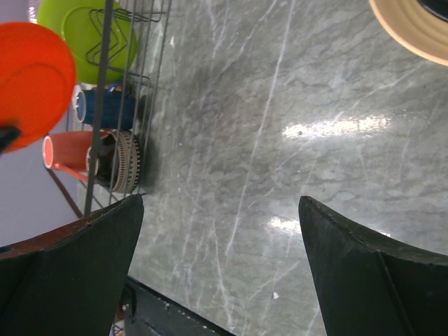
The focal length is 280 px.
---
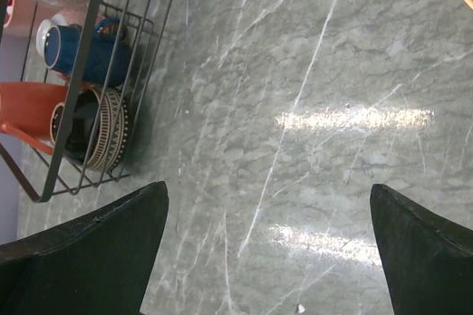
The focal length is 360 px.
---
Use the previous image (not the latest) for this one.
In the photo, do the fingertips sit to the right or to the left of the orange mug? Right
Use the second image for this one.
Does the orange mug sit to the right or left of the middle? Left
